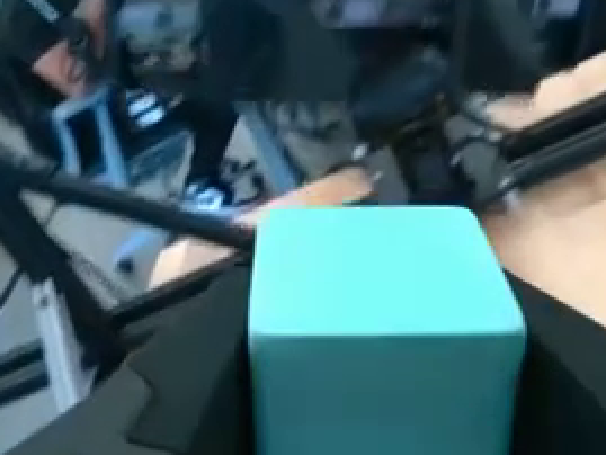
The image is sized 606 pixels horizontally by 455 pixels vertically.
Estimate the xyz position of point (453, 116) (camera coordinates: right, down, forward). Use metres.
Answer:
(0.132, -0.098, 0.630)

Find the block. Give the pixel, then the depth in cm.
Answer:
(388, 368), 8.1 cm

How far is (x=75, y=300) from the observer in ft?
2.268

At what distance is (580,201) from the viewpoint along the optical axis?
22.85 inches

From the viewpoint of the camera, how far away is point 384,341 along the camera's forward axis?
80 mm

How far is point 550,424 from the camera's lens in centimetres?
7.7

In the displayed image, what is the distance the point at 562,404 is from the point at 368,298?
2.3 cm

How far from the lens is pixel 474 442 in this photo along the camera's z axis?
3.39 inches

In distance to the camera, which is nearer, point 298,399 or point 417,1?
point 298,399

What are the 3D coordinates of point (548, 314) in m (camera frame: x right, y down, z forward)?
(0.029, 0.010, 0.088)

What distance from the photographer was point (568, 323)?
85 mm

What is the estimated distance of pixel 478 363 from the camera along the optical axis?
81mm

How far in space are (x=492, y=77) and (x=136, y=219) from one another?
1.478 feet

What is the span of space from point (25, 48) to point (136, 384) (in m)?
2.221

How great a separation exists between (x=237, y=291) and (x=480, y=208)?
1.787ft

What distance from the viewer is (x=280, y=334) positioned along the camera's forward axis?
0.080 m

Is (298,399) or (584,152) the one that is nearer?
(298,399)

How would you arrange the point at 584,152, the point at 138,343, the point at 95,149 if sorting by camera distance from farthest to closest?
the point at 95,149 → the point at 138,343 → the point at 584,152
